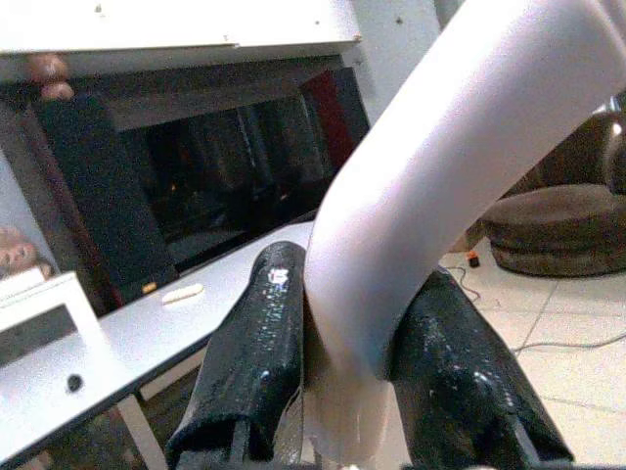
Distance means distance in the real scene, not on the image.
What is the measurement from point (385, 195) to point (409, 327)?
2.4cm

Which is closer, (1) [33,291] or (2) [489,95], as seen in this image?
(2) [489,95]

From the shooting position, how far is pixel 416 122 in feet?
0.199

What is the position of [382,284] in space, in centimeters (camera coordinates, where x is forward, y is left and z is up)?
(6.5, -1.2, -0.9)

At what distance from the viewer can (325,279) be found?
6.7cm

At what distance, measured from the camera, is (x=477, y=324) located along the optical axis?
0.062 m

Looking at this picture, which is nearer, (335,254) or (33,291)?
(335,254)

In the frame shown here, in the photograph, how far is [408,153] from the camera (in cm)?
6.1

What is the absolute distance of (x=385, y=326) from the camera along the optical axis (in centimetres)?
6.9

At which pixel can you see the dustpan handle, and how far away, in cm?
(460, 165), 6.0 cm

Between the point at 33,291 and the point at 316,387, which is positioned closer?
the point at 316,387

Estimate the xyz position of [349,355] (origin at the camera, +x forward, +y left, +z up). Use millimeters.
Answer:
(71, -7, -23)

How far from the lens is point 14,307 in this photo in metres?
0.888

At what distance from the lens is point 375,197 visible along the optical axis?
6.2 cm

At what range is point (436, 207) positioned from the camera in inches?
2.43
